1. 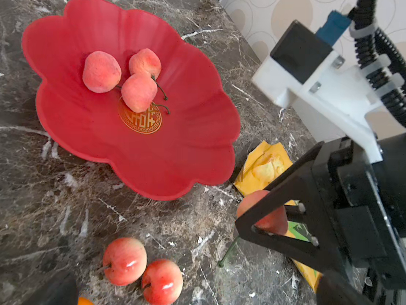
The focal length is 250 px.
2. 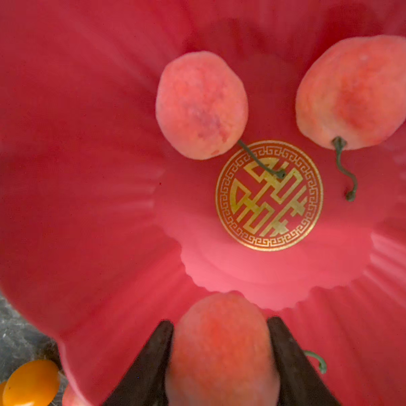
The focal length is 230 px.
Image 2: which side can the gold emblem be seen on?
Right.
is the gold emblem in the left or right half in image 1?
Left.
